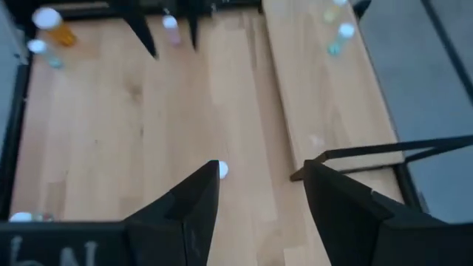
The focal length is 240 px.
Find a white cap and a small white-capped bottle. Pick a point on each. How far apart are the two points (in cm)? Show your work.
White cap: at (46, 17), depth: about 47.3 cm
Small white-capped bottle: at (345, 34), depth: about 43.6 cm
Difference in the image plane: about 58.3 cm
Depth difference = 47.3 - 43.6 = 3.7 cm
Straight-line distance = sqrt(difference in the image plane^2 + depth difference^2) = sqrt(58.3^2 + 3.7^2) = 58.4 cm
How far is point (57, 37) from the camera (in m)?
0.499
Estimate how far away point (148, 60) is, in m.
0.524
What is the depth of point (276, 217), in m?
0.430
